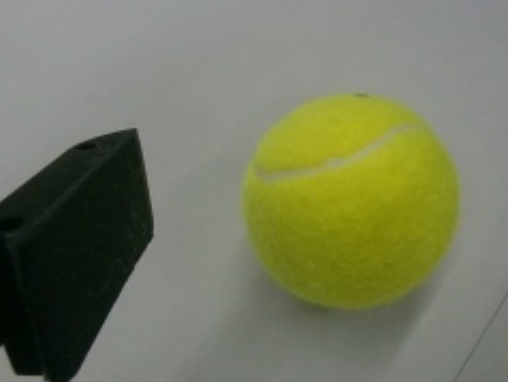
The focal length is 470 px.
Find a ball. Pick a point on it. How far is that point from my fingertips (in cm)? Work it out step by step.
Where the fingertips would meet: pixel (344, 172), depth ≈ 10.8 cm
Ball: pixel (351, 199), depth ≈ 11.8 cm
Forward = object depth − fingertip depth = 11.8 − 10.8 = 1.0 cm
Right of the fingertips ≈ 0.2 cm
Down from the fingertips ≈ 0.7 cm
Distance = √(forward² + right² + down²) = √(1.0² + 0.2² + 0.7²) = 1.2 cm
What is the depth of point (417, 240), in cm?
12.3
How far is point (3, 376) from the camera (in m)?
0.147
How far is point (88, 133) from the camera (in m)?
0.187
